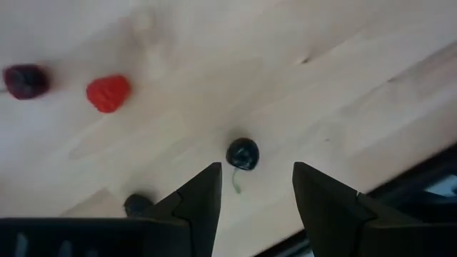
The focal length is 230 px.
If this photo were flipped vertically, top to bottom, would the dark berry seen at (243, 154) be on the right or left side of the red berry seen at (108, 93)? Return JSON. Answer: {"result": "right"}
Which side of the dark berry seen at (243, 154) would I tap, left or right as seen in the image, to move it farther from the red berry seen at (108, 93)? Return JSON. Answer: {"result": "left"}
